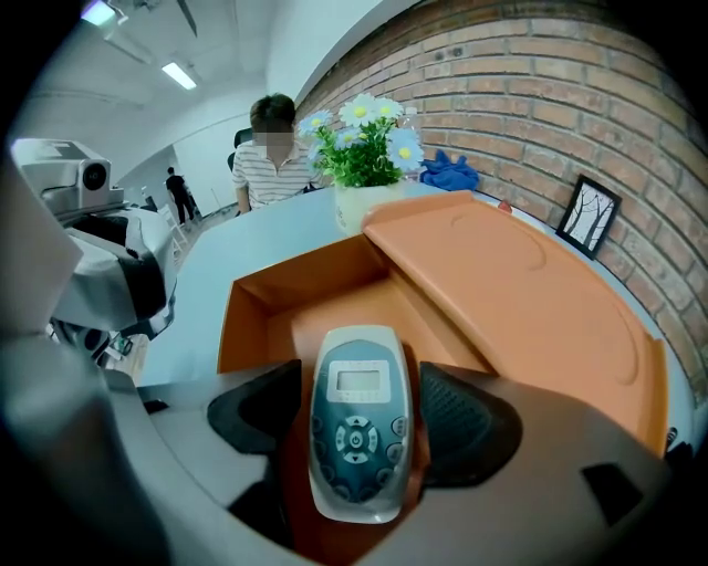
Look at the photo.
Need the camera-distance difference: the open orange box at (266,299) minus the remote control at (356,425). Report lengths in inches.
~2.9 inches

distance camera the spot at (218,164)
Report lengths in inches.
~106.9 inches

Is the spot at (385,324) farther from the camera than the spot at (477,341)? Write 1 for yes and 0 for no.
1

What's the distance from my viewpoint to the spot at (476,259) (inches)?
~3.6 inches

distance from camera to the spot at (329,325) (inches)?
~5.6 inches

What's the camera depth reading for the spot at (210,275) (inches)?
~9.1 inches

What's the range from the camera to the spot at (374,303) (inches)?
~6.1 inches

Distance between the remote control at (356,425) and the open orange box at (266,299) please
Report lengths in inches.
~4.8 inches

